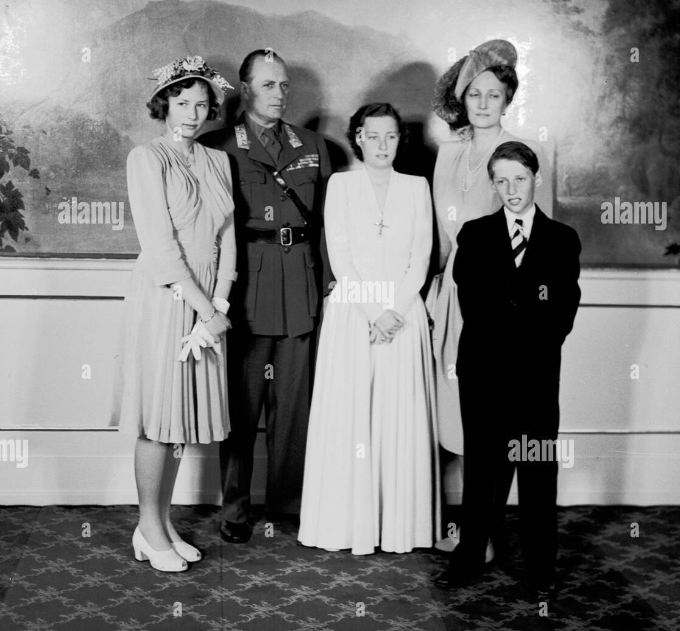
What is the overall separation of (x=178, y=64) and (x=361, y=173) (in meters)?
0.94

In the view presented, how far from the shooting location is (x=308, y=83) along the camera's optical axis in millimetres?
5335

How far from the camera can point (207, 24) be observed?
17.3 feet

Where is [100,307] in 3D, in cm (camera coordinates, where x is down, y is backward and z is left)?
(-4, -539, 124)

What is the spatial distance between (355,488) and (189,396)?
0.87 meters

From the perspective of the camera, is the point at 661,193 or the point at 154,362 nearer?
the point at 154,362

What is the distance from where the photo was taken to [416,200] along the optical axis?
468 centimetres

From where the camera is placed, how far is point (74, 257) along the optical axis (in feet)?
17.6

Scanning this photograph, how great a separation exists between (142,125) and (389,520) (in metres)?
2.37

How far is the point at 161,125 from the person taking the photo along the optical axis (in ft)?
17.5

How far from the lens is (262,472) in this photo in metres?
5.47

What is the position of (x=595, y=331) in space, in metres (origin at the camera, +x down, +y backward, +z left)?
(0.09, -5.53, -1.37)

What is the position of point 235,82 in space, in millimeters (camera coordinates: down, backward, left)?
(-1192, -5320, 534)

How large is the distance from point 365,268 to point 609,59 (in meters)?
1.89

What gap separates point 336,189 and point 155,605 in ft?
6.42

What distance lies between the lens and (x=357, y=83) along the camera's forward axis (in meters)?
5.33

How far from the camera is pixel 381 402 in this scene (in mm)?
4640

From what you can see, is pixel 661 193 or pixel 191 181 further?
pixel 661 193

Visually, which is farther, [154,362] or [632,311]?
[632,311]

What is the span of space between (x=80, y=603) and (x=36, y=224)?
7.00 ft

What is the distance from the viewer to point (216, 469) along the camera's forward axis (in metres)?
5.44
